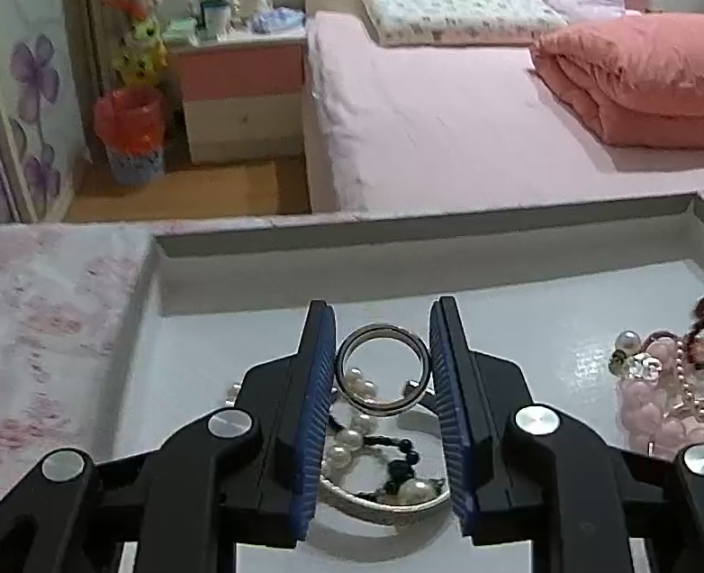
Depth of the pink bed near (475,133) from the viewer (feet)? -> Approx. 3.8 ft
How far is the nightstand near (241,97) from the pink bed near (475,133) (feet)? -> Approx. 3.2 ft
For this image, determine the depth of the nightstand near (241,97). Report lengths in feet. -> Approx. 6.0 ft
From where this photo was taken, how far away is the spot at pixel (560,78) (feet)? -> Approx. 4.4 ft
